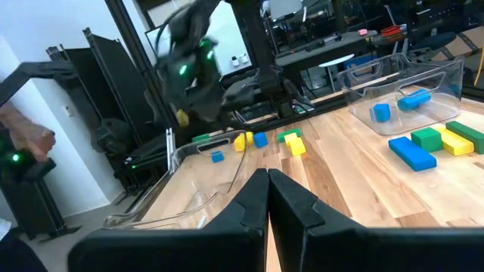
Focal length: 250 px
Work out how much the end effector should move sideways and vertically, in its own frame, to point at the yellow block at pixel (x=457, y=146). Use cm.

Right 29.9 cm; down 8.4 cm

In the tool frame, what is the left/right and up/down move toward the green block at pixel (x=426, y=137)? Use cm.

Right 27.1 cm; down 8.1 cm

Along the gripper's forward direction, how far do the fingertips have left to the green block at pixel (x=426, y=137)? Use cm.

26.5 cm

